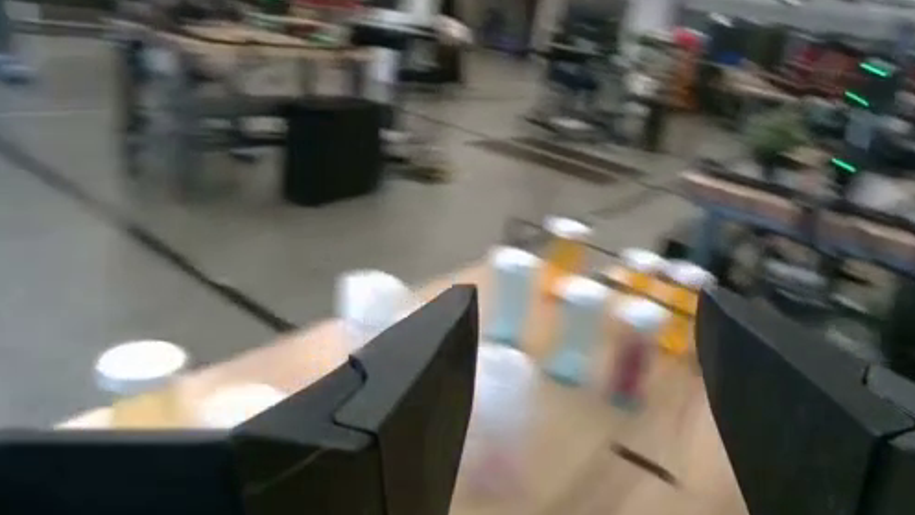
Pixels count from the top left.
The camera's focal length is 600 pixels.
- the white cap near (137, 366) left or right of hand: Left.
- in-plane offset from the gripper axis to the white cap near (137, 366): Left 0.17 m; down 0.08 m.
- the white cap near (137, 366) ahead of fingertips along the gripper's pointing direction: 0.10 m.
